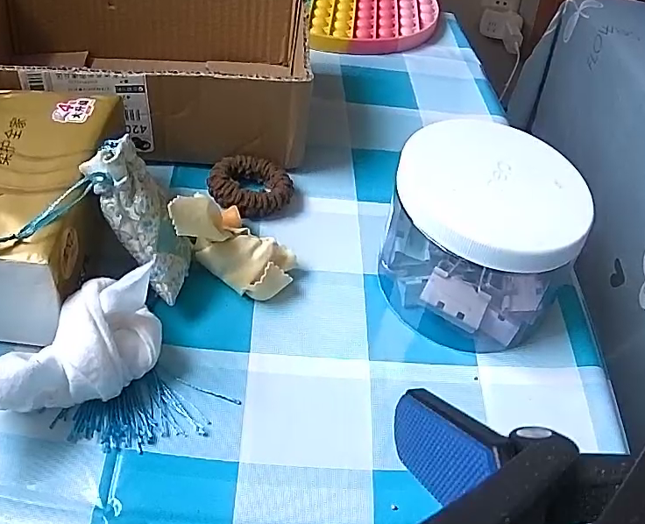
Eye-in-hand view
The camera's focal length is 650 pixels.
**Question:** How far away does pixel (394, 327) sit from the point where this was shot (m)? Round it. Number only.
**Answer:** 0.33

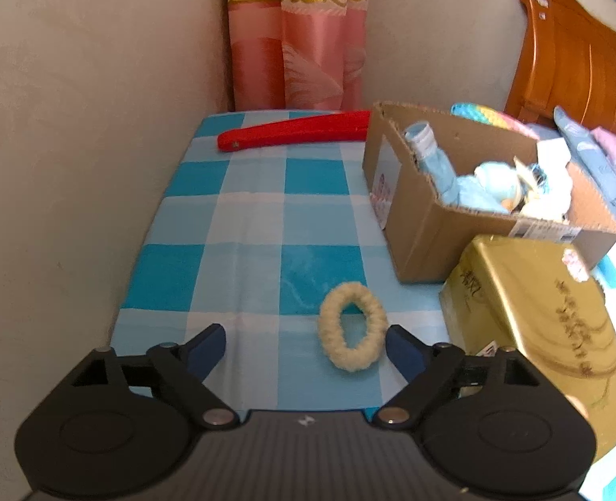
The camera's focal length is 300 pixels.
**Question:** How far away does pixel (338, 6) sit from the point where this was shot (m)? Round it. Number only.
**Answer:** 0.30

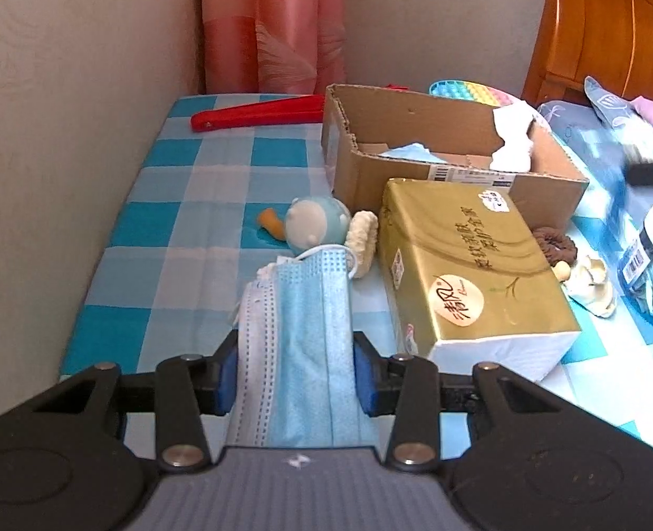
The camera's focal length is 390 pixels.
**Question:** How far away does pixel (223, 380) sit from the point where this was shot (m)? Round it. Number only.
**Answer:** 0.10

